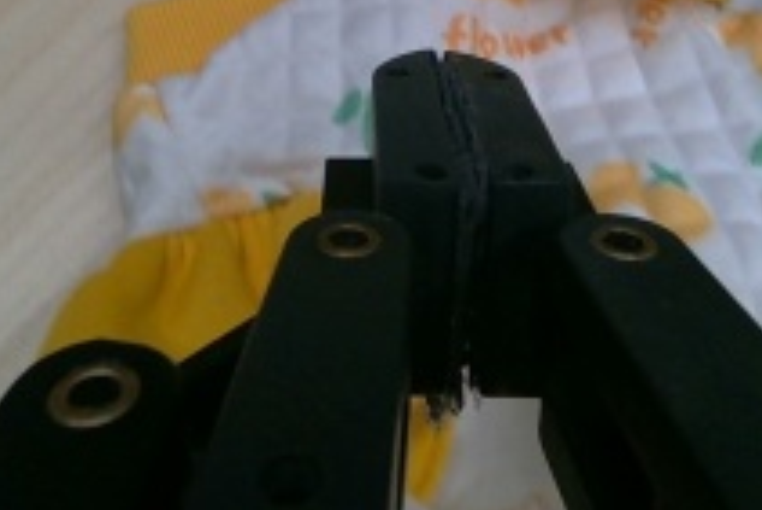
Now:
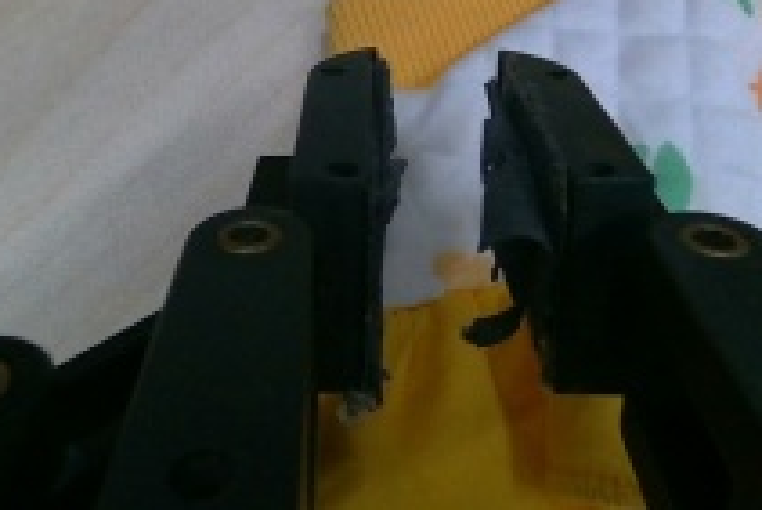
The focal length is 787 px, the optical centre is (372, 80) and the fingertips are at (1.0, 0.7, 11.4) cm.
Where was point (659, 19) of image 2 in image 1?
out of view
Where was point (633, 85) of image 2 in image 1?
[351, 47]
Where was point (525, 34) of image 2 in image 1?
[270, 20]
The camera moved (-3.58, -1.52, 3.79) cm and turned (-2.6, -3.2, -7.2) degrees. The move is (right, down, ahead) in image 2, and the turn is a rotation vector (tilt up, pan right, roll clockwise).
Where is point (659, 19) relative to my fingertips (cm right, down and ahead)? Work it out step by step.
In image 1: out of view, so can't triangulate
Estimated depth ≈ 12.0 cm
Right of the camera = (x − centre x) × depth ÷ focal length = (659 − 372) × 12.0 ÷ 787 = 4.4 cm
Down from the camera = (y − centre y) × depth ÷ focal length = (19 − 80) × 12.0 ÷ 787 = -0.9 cm
Offset = (right, down, depth) − fingertips = (4.4, -0.9, 12.0) − (1.0, 0.7, 11.4) = (3.4, -1.6, 0.6) cm
Would the fingertips close on that exact spot? maybe
